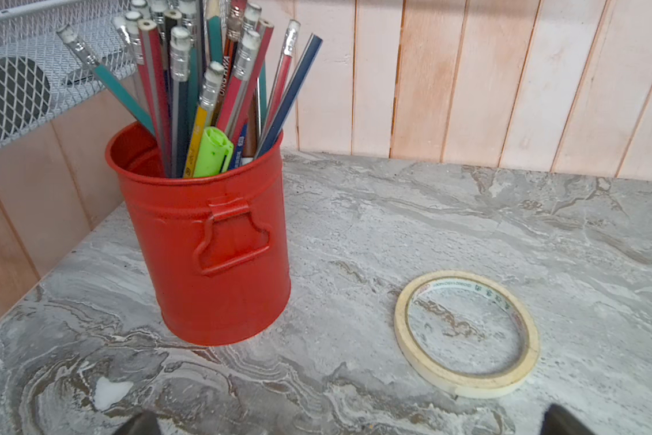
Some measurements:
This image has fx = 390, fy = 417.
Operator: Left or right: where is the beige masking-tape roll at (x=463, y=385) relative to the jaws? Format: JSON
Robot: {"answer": "right"}
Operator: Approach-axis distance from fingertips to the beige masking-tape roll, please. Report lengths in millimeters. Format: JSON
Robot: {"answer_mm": 91}
